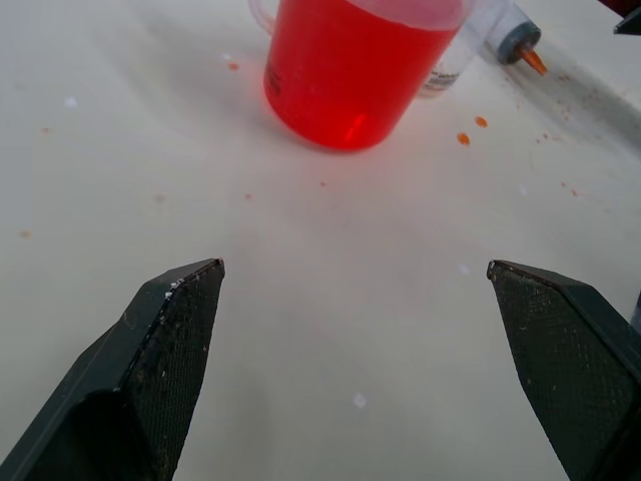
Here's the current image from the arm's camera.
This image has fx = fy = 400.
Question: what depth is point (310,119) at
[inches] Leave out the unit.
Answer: 8.0

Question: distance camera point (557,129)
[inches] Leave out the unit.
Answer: 12.5

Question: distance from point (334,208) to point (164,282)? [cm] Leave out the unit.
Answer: 12.8

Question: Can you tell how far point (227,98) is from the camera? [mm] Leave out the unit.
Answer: 214

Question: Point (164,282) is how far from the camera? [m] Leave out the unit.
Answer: 0.077

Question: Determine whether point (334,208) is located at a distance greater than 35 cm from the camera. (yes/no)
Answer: No

